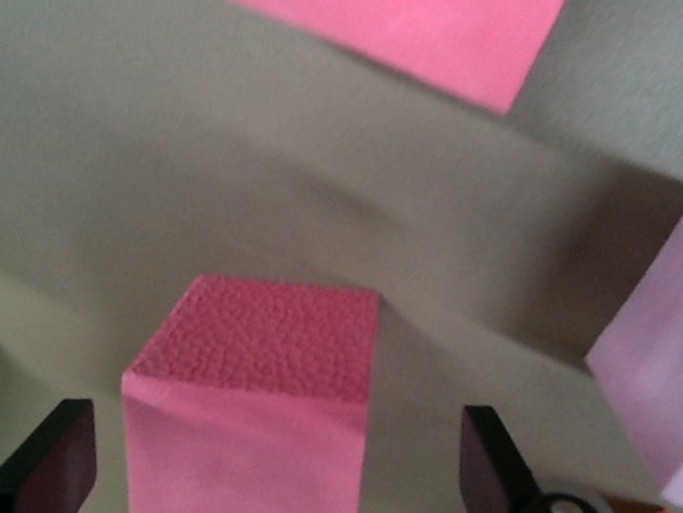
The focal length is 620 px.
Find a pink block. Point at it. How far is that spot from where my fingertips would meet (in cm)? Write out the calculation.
Where the fingertips would meet: at (278, 435), depth ≈ 16.4 cm
Pink block: at (246, 393), depth ≈ 14.6 cm
Forward = object depth - fingertip depth = 14.6 - 16.4 = -1.8 cm
Right of the fingertips ≈ -0.7 cm
Down from the fingertips ≈ -1.7 cm
Total distance = √(forward² + right² + down²) = √((-1.8)² + (-0.7)² + (-1.7)²) = 2.6 cm
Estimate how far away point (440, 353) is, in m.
0.203
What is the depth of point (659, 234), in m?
0.183
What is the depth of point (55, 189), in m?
0.202
